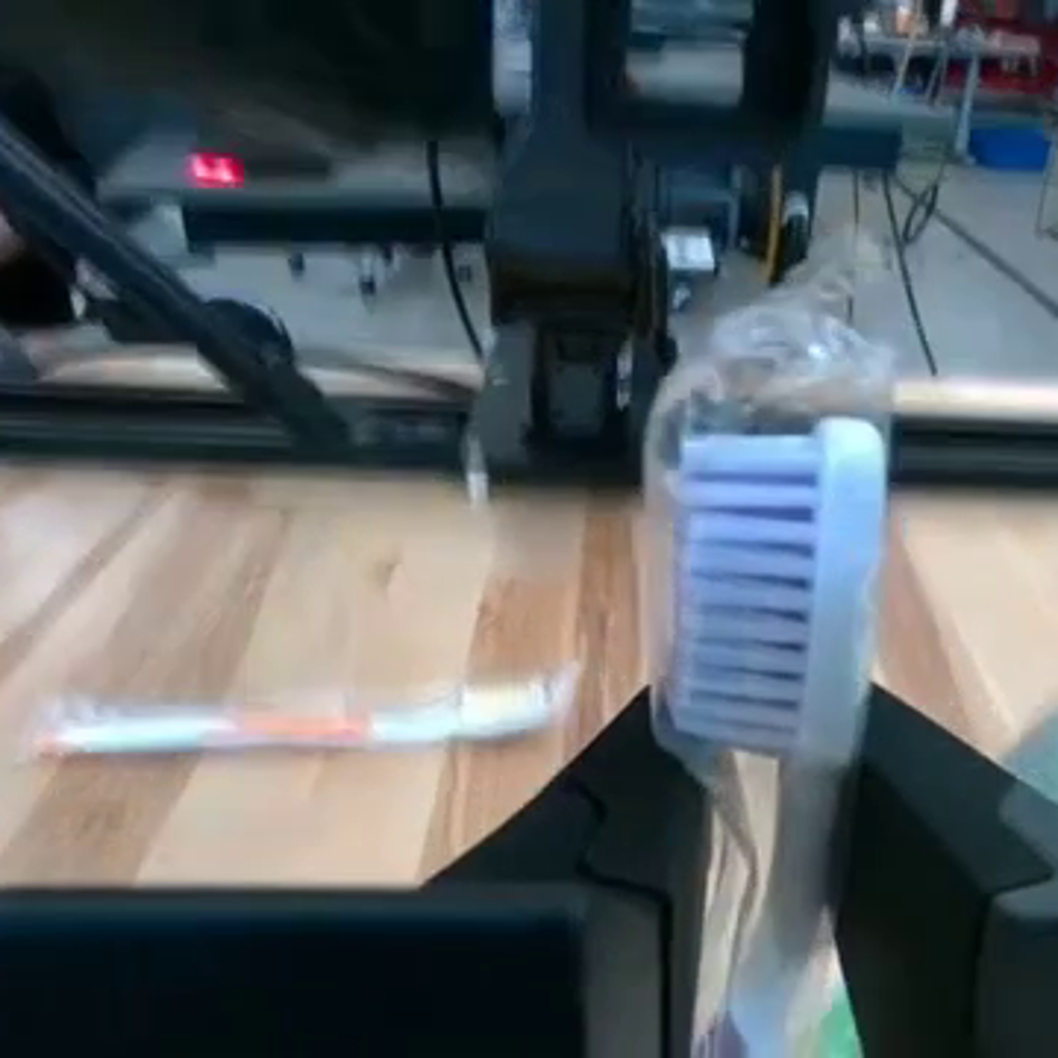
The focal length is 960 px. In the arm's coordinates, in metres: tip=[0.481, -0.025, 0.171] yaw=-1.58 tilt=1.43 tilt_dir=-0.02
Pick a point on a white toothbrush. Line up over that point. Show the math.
White toothbrush: at (762, 636)
Where the gripper would land: below the image
Offset right in the image ≈ -0.004 m
Offset up in the image ≈ -0.020 m (as if seen from straight overhead; perspective puts the point's pixel above the landing spot)
Image right, in the arm's axes = (cos(yaw), sin(yaw)) = (cos(-1.58), sin(-1.58)) = (-0.009, -1.000)
Image up, in the arm's axes = (-sin(yaw), cos(yaw)) = (1.000, -0.009)
Move = offset right * image right + offset up * image up = -0.004 * (-0.009, -1.000) + (-0.020) * (1.000, -0.009) = (-0.020, 0.004) m
Target = tip + move = (0.481, -0.025) + (-0.020, 0.004) = (0.461, -0.021) m
Length of the move = sqrt((-0.020)^2 + 0.004^2) = 0.02040 m
Lined up to begin with (within 0.02 m)? 0.02040 >= 0.02, so no
